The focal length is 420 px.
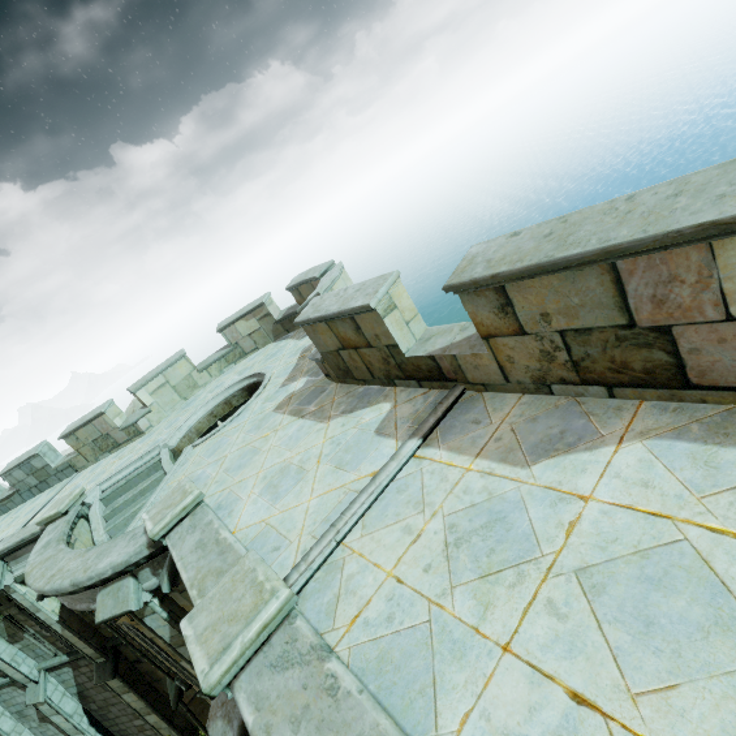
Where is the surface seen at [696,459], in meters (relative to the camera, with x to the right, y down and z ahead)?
(2.25, 0.63, 2.97)

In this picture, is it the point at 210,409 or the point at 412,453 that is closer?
the point at 412,453

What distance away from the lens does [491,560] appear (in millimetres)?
3135

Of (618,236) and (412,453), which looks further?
(412,453)

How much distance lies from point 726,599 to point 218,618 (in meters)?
3.58

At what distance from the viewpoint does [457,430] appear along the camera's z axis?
468 centimetres

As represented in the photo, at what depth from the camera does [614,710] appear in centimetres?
211

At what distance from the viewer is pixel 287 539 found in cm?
468

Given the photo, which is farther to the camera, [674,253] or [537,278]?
[537,278]

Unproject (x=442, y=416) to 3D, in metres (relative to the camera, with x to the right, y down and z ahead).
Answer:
(0.87, 0.57, 4.98)

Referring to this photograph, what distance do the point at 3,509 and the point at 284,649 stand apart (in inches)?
744

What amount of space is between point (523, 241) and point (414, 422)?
2486 millimetres

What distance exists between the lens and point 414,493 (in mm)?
4200

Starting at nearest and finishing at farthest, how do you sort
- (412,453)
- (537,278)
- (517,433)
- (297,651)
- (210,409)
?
(297,651) < (537,278) < (517,433) < (412,453) < (210,409)

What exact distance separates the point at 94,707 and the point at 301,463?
1630 cm

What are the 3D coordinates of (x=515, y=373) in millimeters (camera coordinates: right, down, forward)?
(1542, 58, 4472)

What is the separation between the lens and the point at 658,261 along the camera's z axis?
2.87 meters

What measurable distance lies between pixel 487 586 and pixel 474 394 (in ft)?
8.19

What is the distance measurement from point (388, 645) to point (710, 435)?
2730 mm

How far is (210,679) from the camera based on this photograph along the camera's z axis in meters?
3.10

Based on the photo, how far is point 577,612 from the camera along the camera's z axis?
2.55 meters

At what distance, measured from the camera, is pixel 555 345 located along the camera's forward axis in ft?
12.8

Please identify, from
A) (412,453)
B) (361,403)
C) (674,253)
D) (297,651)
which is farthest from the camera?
(361,403)
